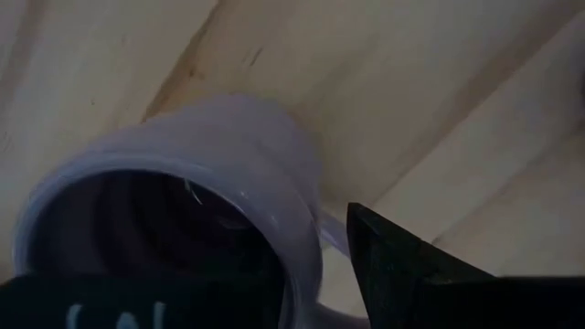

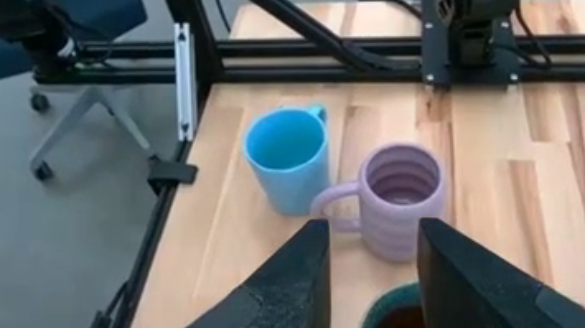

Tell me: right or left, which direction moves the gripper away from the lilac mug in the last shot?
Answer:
left
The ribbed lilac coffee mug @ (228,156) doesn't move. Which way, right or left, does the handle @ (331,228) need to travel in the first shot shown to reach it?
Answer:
left
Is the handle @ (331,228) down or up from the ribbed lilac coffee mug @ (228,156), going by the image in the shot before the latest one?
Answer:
down
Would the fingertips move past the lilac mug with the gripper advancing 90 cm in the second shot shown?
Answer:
yes
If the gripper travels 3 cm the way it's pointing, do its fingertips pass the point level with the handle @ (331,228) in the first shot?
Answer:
no
